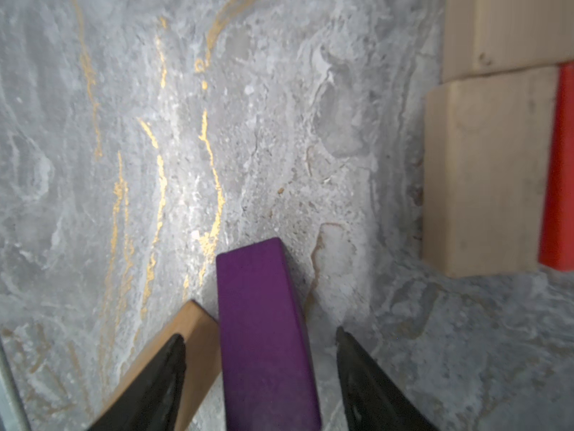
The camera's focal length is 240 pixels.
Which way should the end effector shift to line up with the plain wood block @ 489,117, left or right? Right
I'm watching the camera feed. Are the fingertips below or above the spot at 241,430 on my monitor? Above
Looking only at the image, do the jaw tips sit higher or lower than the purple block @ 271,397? Higher
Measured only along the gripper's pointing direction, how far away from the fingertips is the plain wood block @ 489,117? ~1.7cm
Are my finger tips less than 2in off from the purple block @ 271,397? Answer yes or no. Yes
